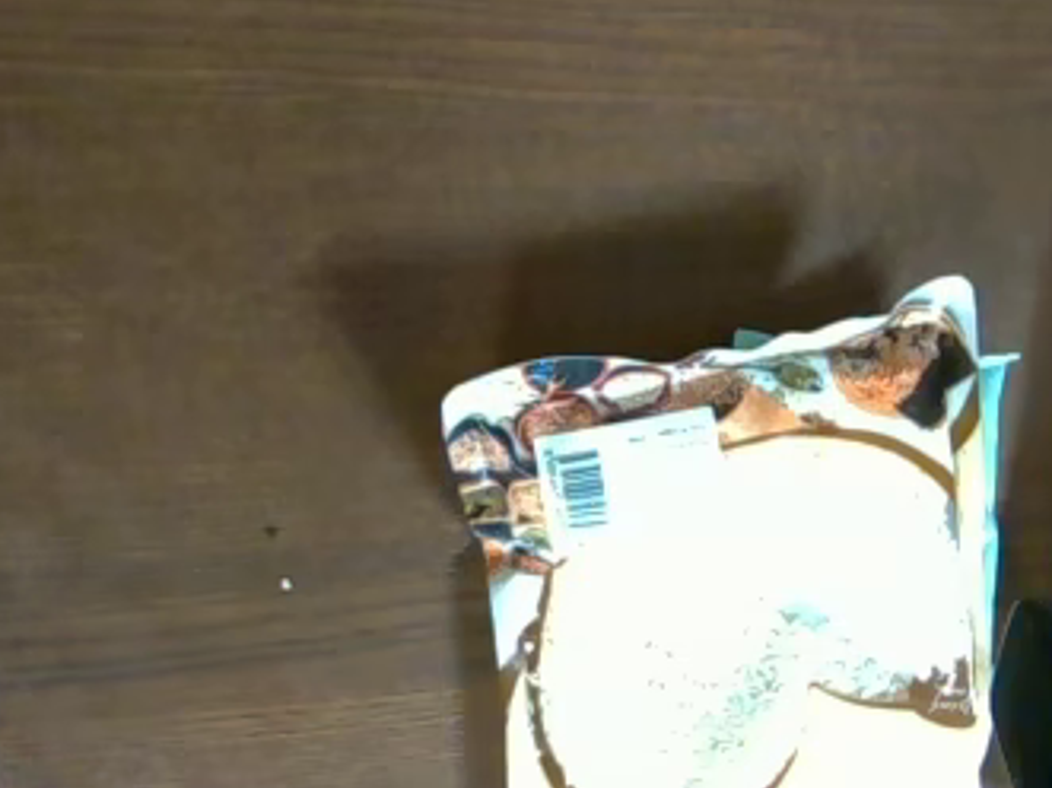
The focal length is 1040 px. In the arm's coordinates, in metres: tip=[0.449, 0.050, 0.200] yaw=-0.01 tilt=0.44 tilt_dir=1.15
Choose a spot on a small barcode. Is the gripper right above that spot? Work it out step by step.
Small barcode: pixel (576, 468)
Spot straight below the gripper: (354, 377)
Gap right in the image ≈ 0.057 m
Gap up in the image ≈ -0.020 m
Image right, in the arm's axes = (cos(yaw), sin(yaw)) = (cos(-0.01), sin(-0.01)) = (1.000, -0.010)
Image up, in the arm's axes = (-sin(yaw), cos(yaw)) = (0.010, 1.000)
Move = gap right × image right + gap up × image up = 0.057 × (1.000, -0.010) + (-0.020) × (0.010, 1.000) = (0.057, -0.021) m
Target = tip + move = (0.449, 0.050) + (0.057, -0.021) = (0.506, 0.029) m
Length of the move = √(0.057² + (-0.021)²) = 0.061 m
Lined up (within 0.02 m)? 0.061 ≥ 0.02, so no
